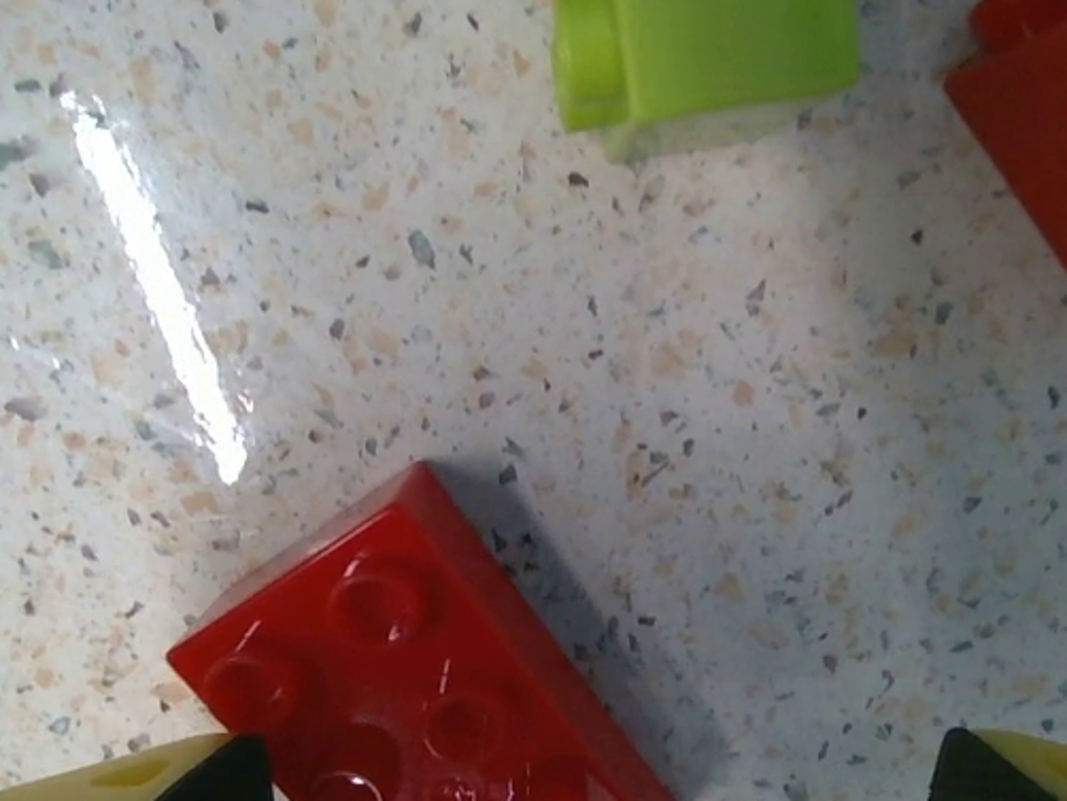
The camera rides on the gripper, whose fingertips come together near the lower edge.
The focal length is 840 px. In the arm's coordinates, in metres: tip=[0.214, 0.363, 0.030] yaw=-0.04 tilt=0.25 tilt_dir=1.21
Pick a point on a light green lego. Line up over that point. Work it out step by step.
Light green lego: at (704, 30)
Where the gripper would land: (598, 760)
Error right in the image ≈ 0.008 m
Error up in the image ≈ 0.073 m
Image right, in the arm's axes = (cos(yaw), sin(yaw)) = (cos(-0.04), sin(-0.04)) = (0.999, -0.040)
Image up, in the arm's axes = (-sin(yaw), cos(yaw)) = (0.040, 0.999)
Move = error right * image right + error up * image up = 0.008 * (0.999, -0.040) + 0.073 * (0.040, 0.999) = (0.011, 0.073) m
Goal = tip + move = (0.214, 0.363) + (0.011, 0.073) = (0.225, 0.436) m
Distance to move = sqrt(0.011^2 + 0.073^2) = 0.074 m
Lined up before moving (within 0.02 m)? 0.074 >= 0.02, so no
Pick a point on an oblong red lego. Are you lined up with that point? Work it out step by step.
Oblong red lego: at (449, 742)
Where the gripper would land: (598, 760)
Error right in the image ≈ -0.016 m
Error up in the image ≈ 0.004 m
Image right, in the arm's axes = (cos(yaw), sin(yaw)) = (cos(-0.04), sin(-0.04)) = (0.999, -0.040)
Image up, in the arm's axes = (-sin(yaw), cos(yaw)) = (0.040, 0.999)
Move = error right * image right + error up * image up = -0.016 * (0.999, -0.040) + 0.004 * (0.040, 0.999) = (-0.016, 0.005) m
Goal = tip + move = (0.214, 0.363) + (-0.016, 0.005) = (0.198, 0.368) m
Distance to move = sqrt((-0.016)^2 + 0.005^2) = 0.017 m
Lined up (within 0.02 m)? 0.017 < 0.02, so yes
